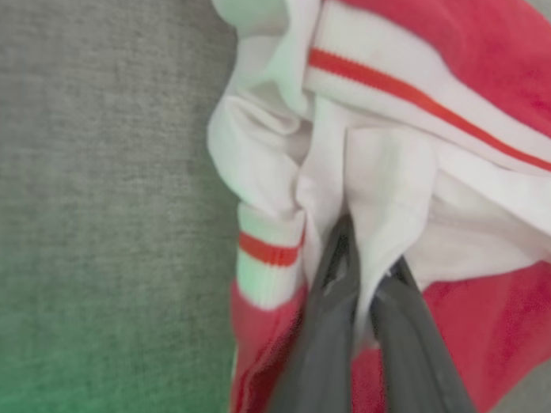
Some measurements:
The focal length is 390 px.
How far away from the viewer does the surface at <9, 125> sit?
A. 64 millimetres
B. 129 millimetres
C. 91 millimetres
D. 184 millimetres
C.
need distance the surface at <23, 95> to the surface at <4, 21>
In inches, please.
0.7 inches
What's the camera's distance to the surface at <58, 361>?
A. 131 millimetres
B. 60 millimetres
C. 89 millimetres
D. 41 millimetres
C.
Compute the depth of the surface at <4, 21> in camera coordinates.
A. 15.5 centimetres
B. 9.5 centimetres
B.
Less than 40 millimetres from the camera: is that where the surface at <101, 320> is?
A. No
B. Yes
A.
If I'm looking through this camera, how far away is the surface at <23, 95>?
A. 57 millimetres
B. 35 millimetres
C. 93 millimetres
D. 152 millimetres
C.
